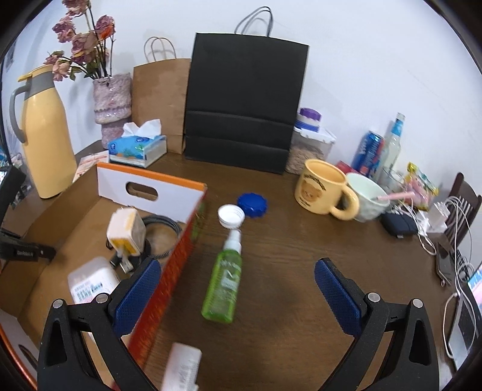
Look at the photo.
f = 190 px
Suppose someone rolled the green spray bottle @ column 224, row 279 directly at the yellow mug. Would it head toward the left or right of the photo?
Right

If the two objects were actually the same size, which would look smaller in the image, the green spray bottle @ column 224, row 279 or the yellow mug?
The yellow mug

As a shutter curtain closes across the frame starting from the left, which is hidden last, the white cap @ column 231, row 215 or the yellow mug?
The yellow mug

In the OpenGL convention, where the camera looks down the negative z axis, which object has a z value nearer to zero, the green spray bottle @ column 224, row 279 or the white cap @ column 231, row 215?
The green spray bottle

